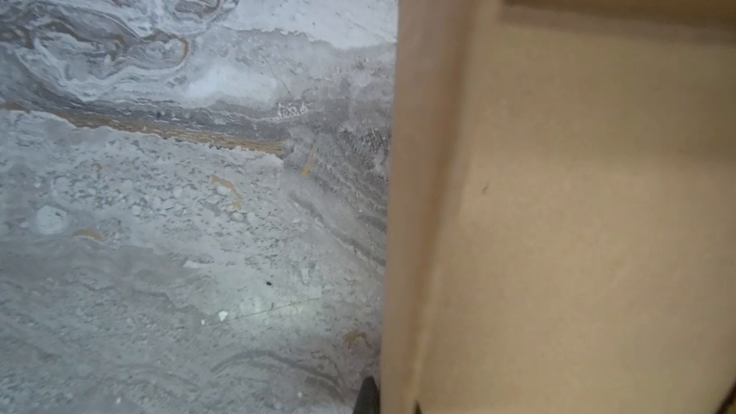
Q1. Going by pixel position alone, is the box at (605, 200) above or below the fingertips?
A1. In the picture, the box at (605, 200) is above the fingertips.

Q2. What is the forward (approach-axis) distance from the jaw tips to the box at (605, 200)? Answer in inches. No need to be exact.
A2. I'd say 2 in.

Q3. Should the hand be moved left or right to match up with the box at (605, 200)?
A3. I'm going with right.

